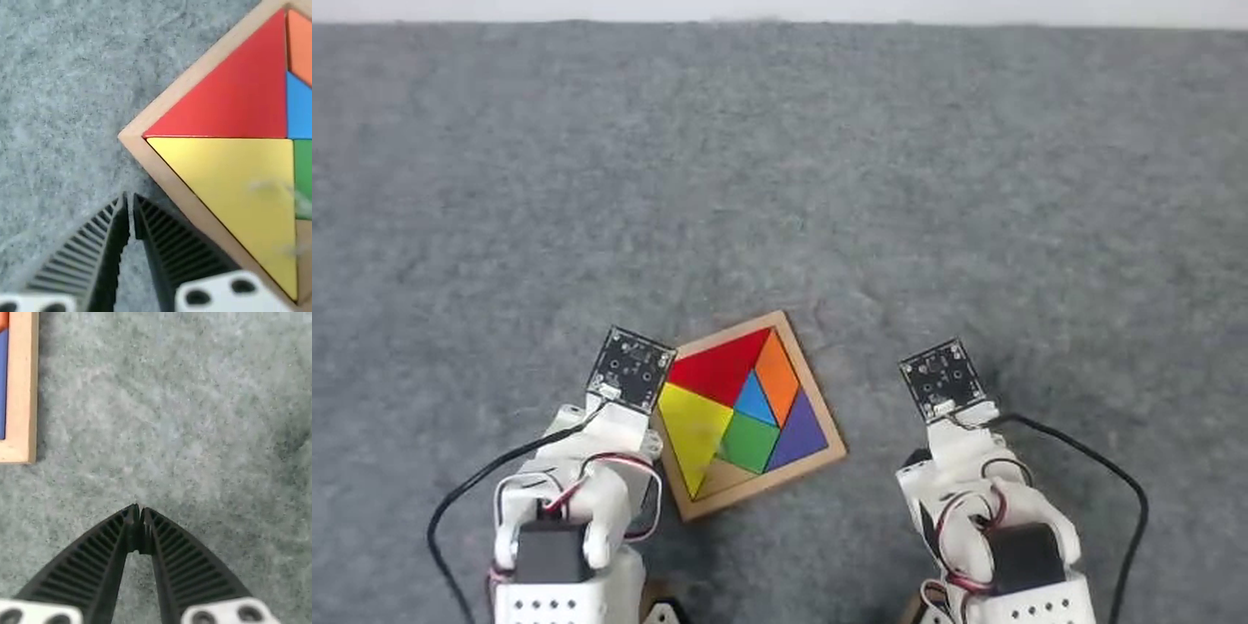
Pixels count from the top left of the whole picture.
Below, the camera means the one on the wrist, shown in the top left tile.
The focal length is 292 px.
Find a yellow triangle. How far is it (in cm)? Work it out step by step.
Location: (237, 188)
Endpoints: (220, 220), (293, 153)
Size in pixels = sqrt((293 - 220)^2 + (220 - 153)^2) = 99 px
Physical size ≈ 4.4 cm
Distance from the camera = focal length * physical size / size in pixels = 292 * 4.4 / 99 = 13.0 cm
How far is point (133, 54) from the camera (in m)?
0.156
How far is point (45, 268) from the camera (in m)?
0.087
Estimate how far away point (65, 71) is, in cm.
16.3
